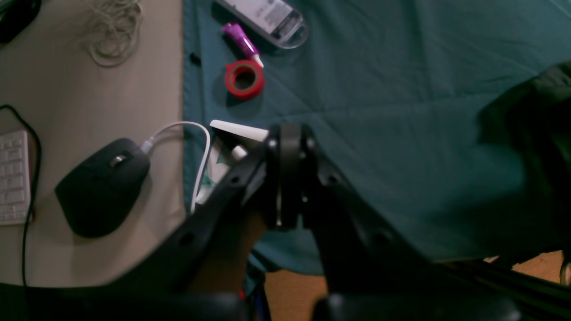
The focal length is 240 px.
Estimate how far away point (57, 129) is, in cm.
33.4
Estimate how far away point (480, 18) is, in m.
0.287
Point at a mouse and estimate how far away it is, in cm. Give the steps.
Position in the image: (103, 185)
Edges: (68, 222), (146, 154)
Span in the image = √((146 − 68)² + (222 − 154)²) = 103 px
Real span ≈ 11.4 cm
Depth = focal length × real span / span in the image = 240 × 11.4 / 103 = 26.6 cm
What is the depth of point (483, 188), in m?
0.258
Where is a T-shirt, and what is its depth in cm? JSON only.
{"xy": [544, 125], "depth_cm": 26.0}
